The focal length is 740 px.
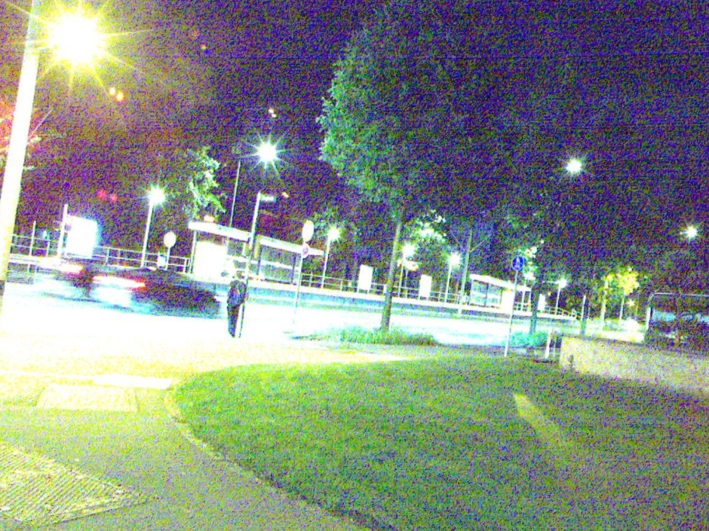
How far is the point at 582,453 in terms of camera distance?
18.7ft

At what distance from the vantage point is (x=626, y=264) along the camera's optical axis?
41.0 metres

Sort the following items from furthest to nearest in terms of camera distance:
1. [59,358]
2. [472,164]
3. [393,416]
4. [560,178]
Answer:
[560,178] > [472,164] > [59,358] > [393,416]

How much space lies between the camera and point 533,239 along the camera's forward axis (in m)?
35.5

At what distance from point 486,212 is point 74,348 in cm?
1659

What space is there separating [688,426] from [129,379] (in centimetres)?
658

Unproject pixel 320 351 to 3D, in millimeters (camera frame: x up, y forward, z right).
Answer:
(-1965, 17576, -789)

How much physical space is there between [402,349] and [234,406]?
13657 millimetres

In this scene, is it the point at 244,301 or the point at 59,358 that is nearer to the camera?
the point at 59,358

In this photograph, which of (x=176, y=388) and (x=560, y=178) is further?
(x=560, y=178)

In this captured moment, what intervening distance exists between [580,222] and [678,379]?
29818mm

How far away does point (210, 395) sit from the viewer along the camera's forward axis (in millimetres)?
8211

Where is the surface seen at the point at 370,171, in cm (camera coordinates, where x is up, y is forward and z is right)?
(308, 2550, 57)

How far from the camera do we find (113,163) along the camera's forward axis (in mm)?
64538

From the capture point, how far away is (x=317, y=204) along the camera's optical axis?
7337cm

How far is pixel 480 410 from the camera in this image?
22.0 feet

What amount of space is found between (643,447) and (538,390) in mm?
1520

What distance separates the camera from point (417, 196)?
2355 centimetres

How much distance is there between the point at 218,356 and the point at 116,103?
6794 centimetres

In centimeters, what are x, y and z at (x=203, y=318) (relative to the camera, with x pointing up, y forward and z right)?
(-178, 2592, -524)

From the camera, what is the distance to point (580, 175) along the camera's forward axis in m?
36.4

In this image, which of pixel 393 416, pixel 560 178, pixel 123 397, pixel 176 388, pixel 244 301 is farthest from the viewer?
pixel 560 178
